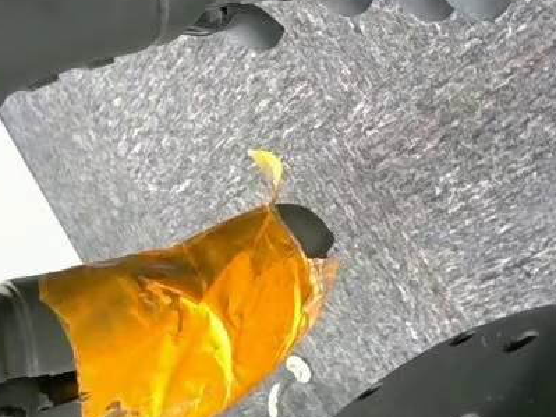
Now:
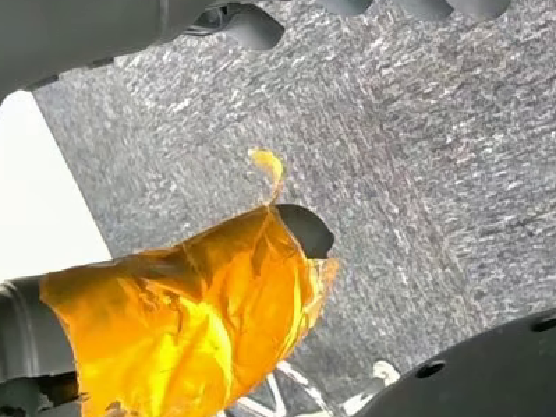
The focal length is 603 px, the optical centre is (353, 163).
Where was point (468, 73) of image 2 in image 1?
[448, 125]
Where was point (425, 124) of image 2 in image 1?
[414, 179]
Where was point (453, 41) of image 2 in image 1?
[429, 97]
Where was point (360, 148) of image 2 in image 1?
[355, 209]
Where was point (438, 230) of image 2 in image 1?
[440, 281]
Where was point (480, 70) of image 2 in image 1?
[458, 121]
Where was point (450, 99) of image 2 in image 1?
[434, 152]
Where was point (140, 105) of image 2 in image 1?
[143, 190]
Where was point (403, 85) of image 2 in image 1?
[388, 144]
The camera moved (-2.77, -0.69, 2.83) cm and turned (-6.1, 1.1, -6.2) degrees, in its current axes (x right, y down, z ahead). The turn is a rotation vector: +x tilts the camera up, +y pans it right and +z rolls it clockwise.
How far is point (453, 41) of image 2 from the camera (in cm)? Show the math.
Same point in image 1: (429, 97)
Lens distortion: small
With the camera's turn undone = (429, 97) rotated by (6.1, -1.1, 6.2) degrees = (429, 40)
Disparity in x = 429 − 453 = -24 px
Pixels from centre = 429 − 353 = 76 px
Depth = (focal length × move right − pixels from centre × move ahead) / disparity = (603 × (-2.77) − 76 × 2.83) / (-24) = (-1670.31 − 215.08) / (-24) = -1885.39 / (-24) = 78.6 cm
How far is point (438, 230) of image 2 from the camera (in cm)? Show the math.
Same point in image 1: (440, 281)
Lens distortion: small
With the camera's turn undone = (440, 281) rotated by (6.1, -1.1, 6.2) degrees = (417, 223)
Disparity in x = 417 − 438 = -21 px
Pixels from centre = 417 − 353 = 64 px
Depth = (focal length × move right − pixels from centre × move ahead) / disparity = (603 × (-2.77) − 64 × 2.83) / (-21) = (-1670.31 − 181.12) / (-21) = -1851.43 / (-21) = 88.2 cm
